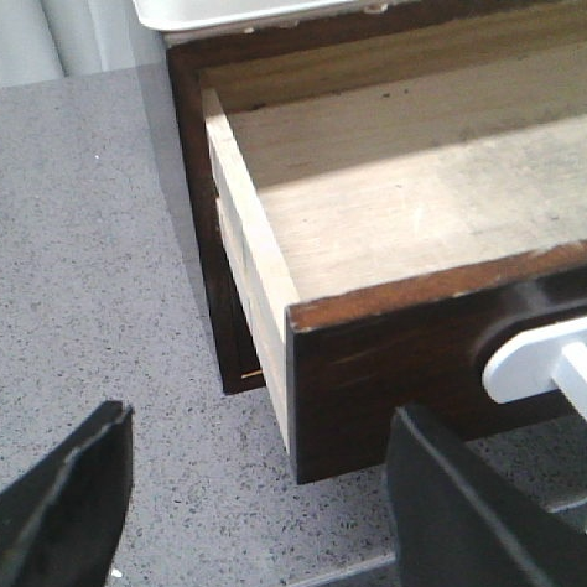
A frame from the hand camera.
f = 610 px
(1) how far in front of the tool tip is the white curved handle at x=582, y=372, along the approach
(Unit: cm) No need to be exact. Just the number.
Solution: 5
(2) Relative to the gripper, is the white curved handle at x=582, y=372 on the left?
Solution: no
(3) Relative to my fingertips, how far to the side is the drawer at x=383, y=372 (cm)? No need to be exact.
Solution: 4 to the right
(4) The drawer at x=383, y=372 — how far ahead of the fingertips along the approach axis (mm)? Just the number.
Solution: 51
